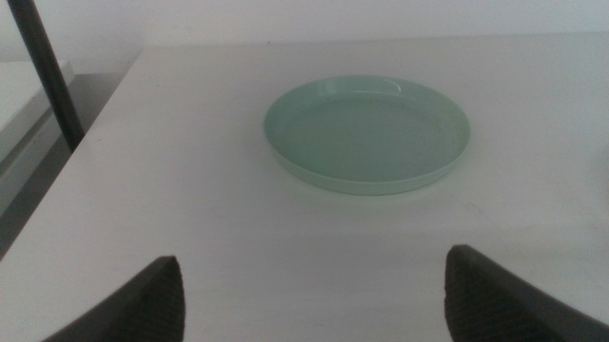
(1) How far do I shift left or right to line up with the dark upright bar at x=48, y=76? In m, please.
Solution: Left by 0.230 m
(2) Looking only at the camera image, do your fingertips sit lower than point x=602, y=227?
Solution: Yes
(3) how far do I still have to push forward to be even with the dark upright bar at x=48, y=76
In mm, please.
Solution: Roughly 286 mm
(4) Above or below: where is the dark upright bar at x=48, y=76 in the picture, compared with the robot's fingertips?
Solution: Above
